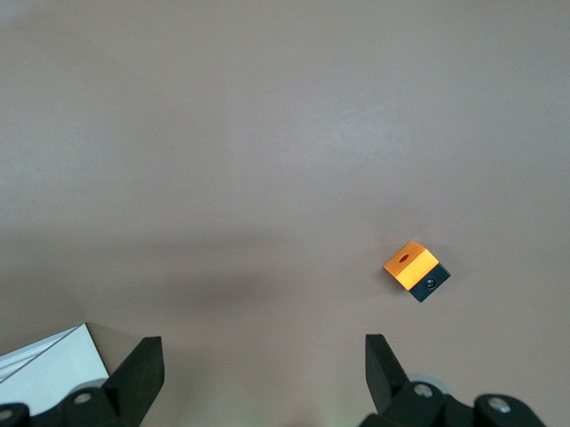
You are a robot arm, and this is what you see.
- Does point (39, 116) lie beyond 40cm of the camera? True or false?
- True
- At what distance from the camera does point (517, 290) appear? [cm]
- 65.6cm
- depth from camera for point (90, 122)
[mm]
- 623mm
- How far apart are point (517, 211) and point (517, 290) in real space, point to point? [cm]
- 15.4cm
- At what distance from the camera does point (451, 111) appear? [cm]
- 61.7cm
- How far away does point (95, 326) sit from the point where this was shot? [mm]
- 669mm
